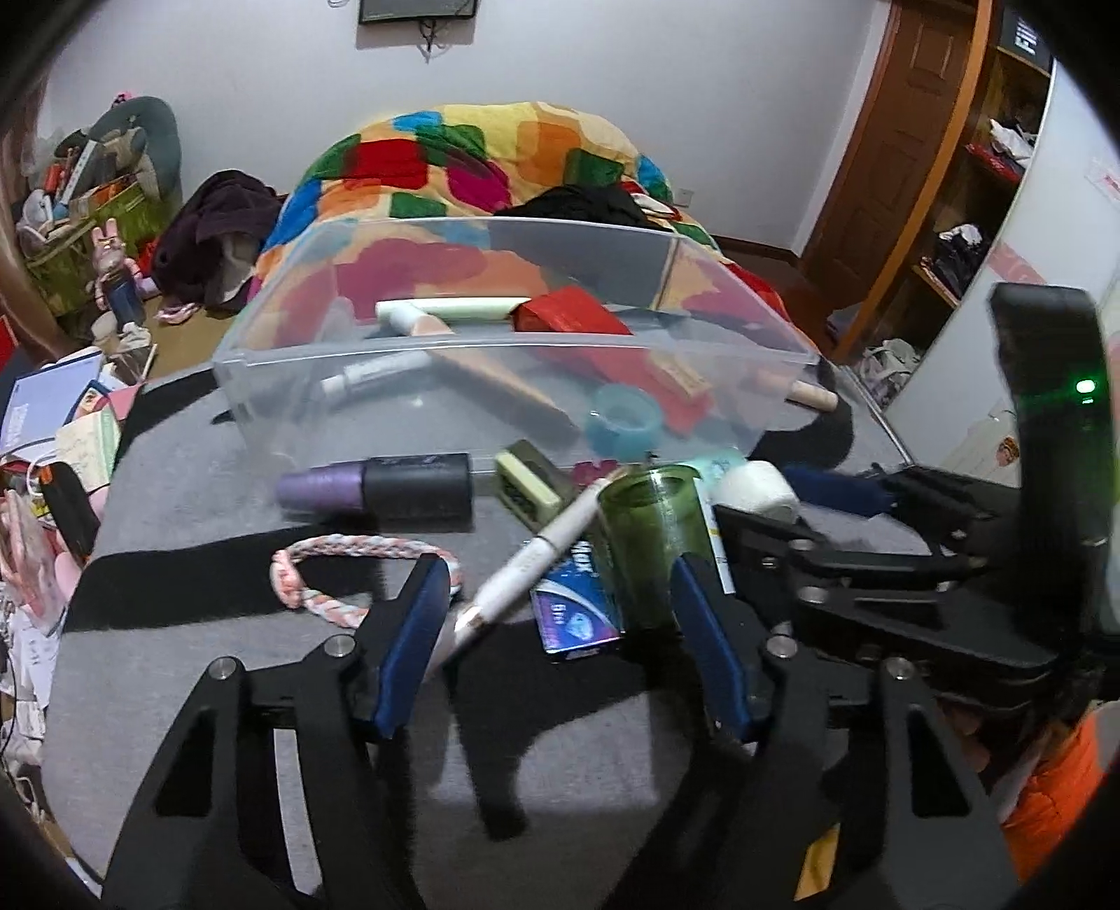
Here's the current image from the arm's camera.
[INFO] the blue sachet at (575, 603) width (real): 27 mm
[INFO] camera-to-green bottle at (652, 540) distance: 135 mm
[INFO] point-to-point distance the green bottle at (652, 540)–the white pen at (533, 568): 42 mm
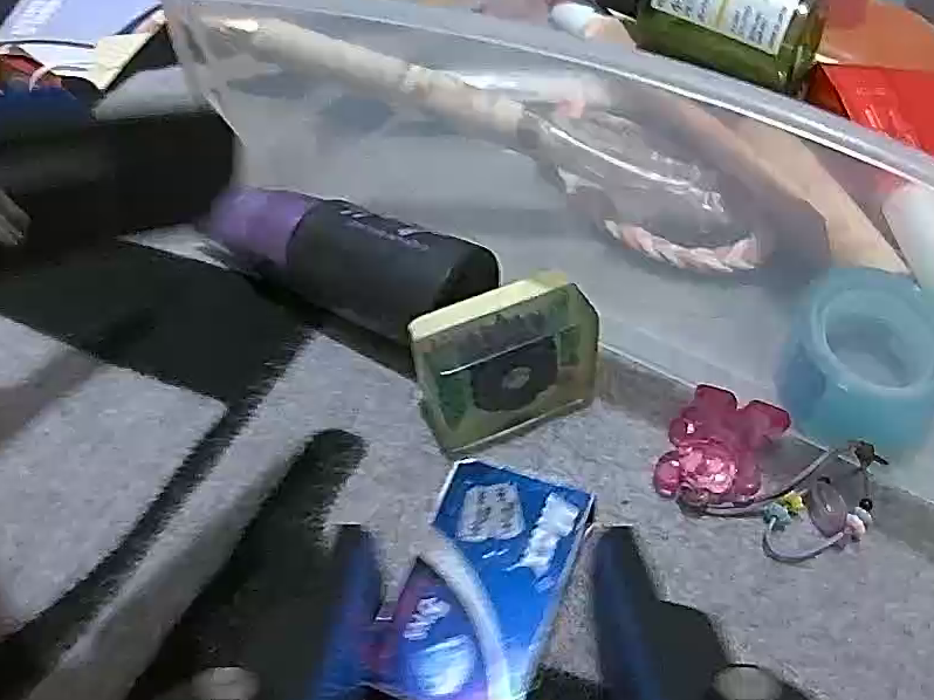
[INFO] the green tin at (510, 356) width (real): 38 mm
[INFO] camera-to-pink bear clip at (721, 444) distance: 137 mm
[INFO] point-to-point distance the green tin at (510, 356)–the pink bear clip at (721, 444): 45 mm
